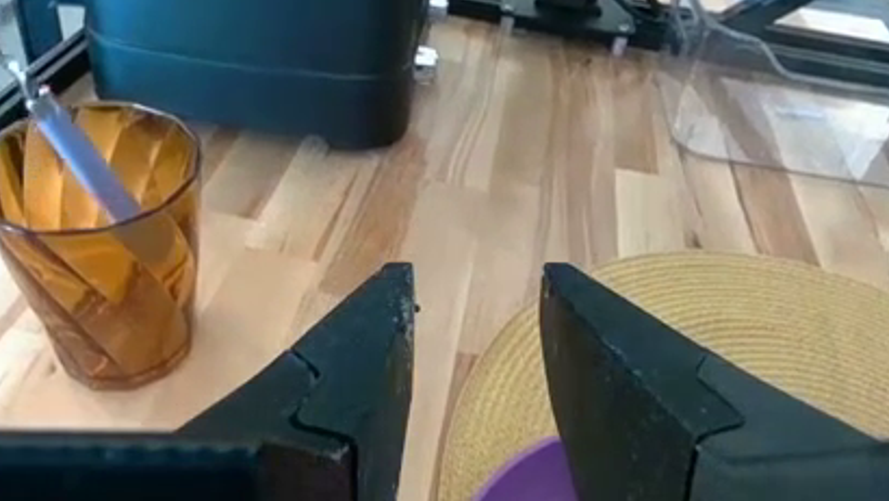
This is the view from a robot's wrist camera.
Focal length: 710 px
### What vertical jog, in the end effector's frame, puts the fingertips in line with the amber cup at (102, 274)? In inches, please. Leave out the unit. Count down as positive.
3.1

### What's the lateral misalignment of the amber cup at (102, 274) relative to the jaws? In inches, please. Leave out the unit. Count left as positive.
5.5

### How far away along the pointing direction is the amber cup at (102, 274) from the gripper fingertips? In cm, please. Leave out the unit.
15.5

